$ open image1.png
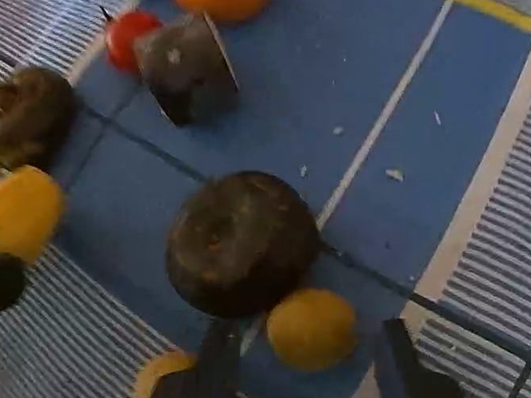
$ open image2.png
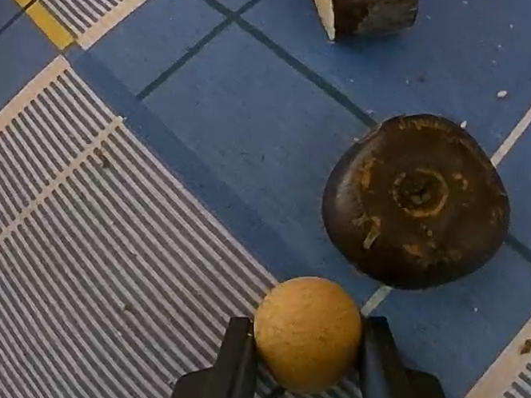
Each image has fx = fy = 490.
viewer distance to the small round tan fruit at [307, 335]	10 centimetres
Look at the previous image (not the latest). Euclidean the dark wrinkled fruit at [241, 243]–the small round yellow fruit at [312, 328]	3 centimetres
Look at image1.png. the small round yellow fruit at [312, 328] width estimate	2 centimetres
